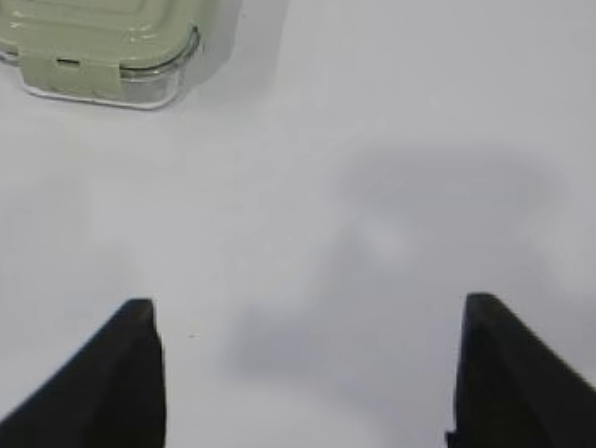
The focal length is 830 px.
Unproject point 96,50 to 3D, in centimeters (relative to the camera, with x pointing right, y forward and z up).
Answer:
(-9.1, 37.4, 7.8)

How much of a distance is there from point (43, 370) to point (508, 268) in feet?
0.69

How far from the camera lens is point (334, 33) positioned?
0.46 metres

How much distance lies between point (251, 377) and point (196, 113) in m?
0.14

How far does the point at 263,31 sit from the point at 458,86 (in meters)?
0.11

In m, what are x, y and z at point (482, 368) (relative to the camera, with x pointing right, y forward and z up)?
(0.023, 0.103, -0.018)

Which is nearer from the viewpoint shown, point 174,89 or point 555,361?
point 555,361

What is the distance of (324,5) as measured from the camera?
0.47m

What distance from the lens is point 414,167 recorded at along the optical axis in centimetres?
41.9

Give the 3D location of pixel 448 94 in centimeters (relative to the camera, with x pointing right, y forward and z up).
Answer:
(8.1, 44.5, 7.0)

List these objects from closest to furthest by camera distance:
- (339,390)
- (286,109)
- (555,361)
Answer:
(555,361) < (339,390) < (286,109)

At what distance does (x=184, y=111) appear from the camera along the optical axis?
430 mm

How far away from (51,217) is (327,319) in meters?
0.14

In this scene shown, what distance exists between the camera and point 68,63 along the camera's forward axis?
0.38 meters

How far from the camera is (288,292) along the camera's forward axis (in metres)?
0.38

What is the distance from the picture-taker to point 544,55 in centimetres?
46.3

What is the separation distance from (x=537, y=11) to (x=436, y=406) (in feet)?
0.82

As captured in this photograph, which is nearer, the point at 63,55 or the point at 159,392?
the point at 159,392

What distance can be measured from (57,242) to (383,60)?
0.20 m

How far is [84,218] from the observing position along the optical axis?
1.292ft

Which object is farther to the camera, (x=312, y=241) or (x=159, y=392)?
(x=312, y=241)

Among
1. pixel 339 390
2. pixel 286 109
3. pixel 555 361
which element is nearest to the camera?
pixel 555 361

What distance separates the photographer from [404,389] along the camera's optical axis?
358 mm
